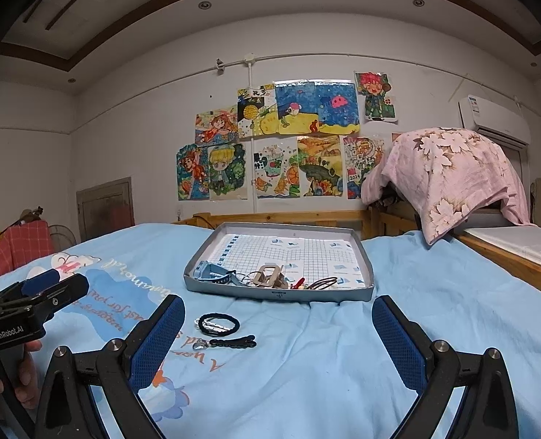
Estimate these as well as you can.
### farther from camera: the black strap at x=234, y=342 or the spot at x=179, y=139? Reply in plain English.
Out of the black strap at x=234, y=342 and the spot at x=179, y=139, the one further from the camera is the spot at x=179, y=139.

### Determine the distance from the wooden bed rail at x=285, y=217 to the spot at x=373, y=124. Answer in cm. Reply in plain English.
distance from the wooden bed rail at x=285, y=217 to the spot at x=373, y=124 is roughly 80 cm

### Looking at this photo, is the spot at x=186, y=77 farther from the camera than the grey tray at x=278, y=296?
Yes.

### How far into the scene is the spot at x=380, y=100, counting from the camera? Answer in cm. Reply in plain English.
Along the camera's viewing axis, the spot at x=380, y=100 is 116 cm out.

